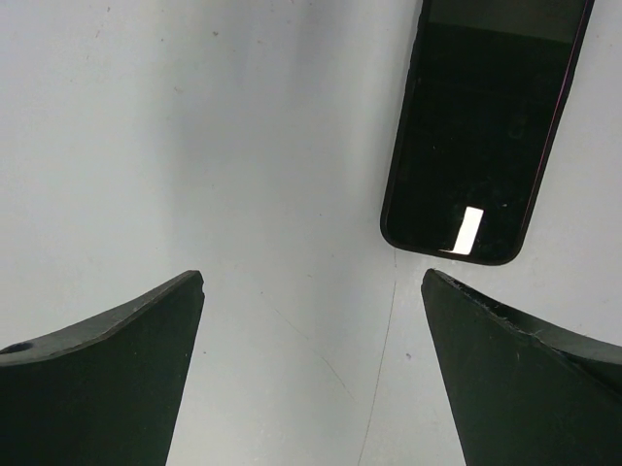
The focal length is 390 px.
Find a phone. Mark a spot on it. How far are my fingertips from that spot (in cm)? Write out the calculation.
Where the fingertips would meet: pixel (310, 274), depth ≈ 14.9 cm
Phone: pixel (493, 62), depth ≈ 18.5 cm
Forward = object depth - fingertip depth = 18.5 - 14.9 = 3.6 cm
Right of the fingertips ≈ 8.9 cm
Down from the fingertips ≈ -9.8 cm
Distance = √(forward² + right² + down²) = √(3.6² + 8.9² + (-9.8)²) = 13.7 cm
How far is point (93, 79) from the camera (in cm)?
23.0
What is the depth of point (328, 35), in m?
0.205
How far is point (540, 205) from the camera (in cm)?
20.6
